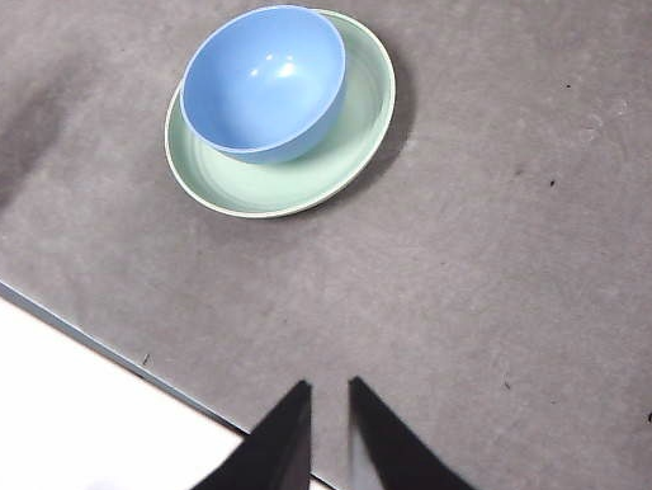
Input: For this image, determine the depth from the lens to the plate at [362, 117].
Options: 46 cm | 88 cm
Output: 46 cm
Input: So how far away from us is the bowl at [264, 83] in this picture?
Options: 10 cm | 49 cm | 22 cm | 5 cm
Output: 49 cm
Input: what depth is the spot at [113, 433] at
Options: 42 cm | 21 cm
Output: 42 cm
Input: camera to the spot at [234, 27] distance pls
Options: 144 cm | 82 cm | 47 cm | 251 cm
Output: 47 cm
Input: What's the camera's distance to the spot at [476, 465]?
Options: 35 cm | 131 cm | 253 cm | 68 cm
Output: 35 cm
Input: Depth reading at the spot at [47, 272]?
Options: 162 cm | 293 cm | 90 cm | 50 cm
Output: 50 cm
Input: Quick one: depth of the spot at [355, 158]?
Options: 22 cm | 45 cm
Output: 45 cm
